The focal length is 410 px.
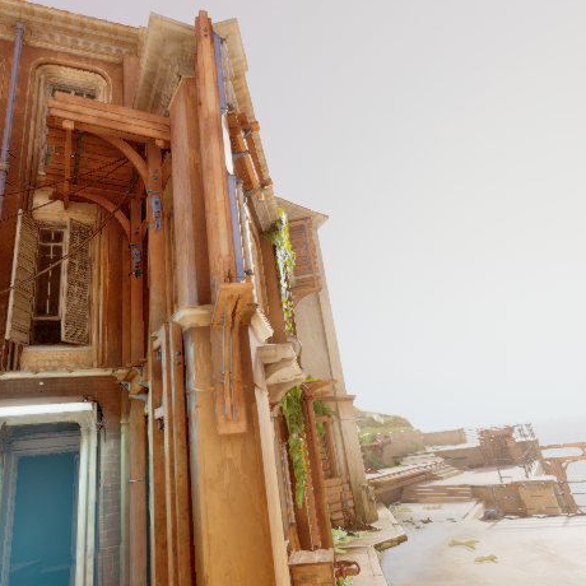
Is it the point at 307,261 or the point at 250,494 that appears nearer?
the point at 250,494

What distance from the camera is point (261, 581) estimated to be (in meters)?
3.90

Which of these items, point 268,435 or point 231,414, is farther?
point 268,435

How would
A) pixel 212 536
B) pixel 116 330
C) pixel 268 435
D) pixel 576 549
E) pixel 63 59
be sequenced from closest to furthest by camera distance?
1. pixel 212 536
2. pixel 268 435
3. pixel 116 330
4. pixel 63 59
5. pixel 576 549

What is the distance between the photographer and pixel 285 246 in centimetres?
1249

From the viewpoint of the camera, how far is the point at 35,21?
8.97 metres

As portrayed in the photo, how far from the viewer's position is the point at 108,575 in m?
5.97

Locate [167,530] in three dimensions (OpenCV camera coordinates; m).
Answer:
(-1.32, 2.48, 4.09)

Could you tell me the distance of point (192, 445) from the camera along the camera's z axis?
432 centimetres

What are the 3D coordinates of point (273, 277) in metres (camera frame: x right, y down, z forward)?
(-0.57, -0.41, 10.80)

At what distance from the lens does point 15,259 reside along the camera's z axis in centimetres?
694

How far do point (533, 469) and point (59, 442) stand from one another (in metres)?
22.3

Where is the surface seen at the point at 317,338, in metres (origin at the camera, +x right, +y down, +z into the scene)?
(0.95, 1.90, 17.18)

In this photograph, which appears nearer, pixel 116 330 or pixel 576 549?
pixel 116 330

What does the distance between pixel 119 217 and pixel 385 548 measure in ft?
37.8

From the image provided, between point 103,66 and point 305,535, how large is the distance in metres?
11.8

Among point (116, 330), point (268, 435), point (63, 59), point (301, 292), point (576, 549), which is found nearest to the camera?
point (268, 435)

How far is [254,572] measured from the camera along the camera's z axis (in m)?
3.91

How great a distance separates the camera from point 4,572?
23.6ft

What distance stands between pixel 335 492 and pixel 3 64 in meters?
15.7

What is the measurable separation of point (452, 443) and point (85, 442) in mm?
32281

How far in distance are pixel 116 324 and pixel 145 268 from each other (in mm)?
1259

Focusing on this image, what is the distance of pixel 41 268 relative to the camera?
10997mm
